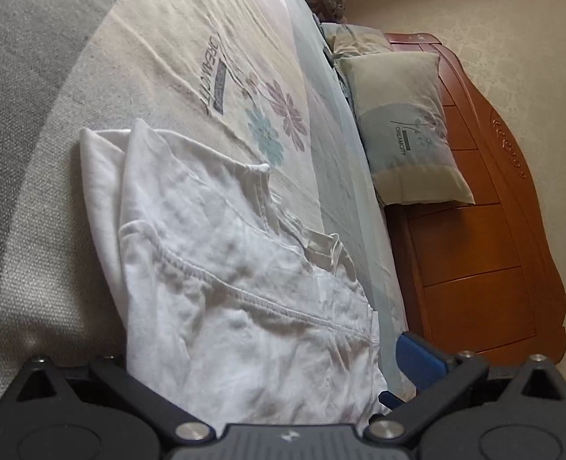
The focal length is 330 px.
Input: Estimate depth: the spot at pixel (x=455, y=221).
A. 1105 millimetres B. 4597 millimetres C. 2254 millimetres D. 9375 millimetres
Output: A
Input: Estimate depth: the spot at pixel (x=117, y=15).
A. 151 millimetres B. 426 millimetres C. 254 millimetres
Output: A
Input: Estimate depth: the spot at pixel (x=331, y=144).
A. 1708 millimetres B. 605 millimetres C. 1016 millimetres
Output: B
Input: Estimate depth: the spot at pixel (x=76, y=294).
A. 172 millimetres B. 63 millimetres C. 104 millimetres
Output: C
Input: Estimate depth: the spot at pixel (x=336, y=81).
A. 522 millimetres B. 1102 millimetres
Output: B
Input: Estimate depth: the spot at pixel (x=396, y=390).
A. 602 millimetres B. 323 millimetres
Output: A
